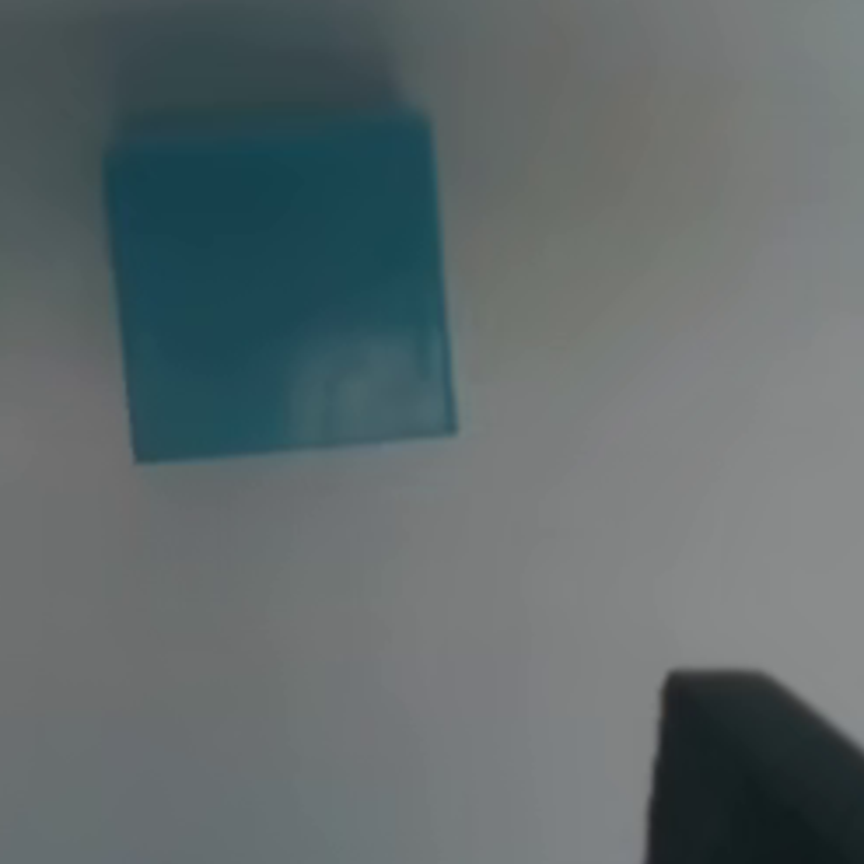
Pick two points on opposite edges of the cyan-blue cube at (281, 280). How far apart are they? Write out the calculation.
Real size ≈ 3.7 cm
Opposite edges: (118, 294), (442, 267)
Apparent size = √((442 − 118)² + (294 − 267)²) = 325 px
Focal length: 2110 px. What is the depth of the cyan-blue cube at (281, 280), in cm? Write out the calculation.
Distance from the camera = focal length × real size / apparent size = 2110 × 3.7 / 325 = 24.0 cm
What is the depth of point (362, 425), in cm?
24.5
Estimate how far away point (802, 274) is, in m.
0.276
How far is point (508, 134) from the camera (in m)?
0.276
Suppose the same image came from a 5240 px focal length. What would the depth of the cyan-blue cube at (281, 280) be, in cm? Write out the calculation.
Distance from the camera = focal length × real size / apparent size = 5240 × 3.7 / 325 = 59.7 cm
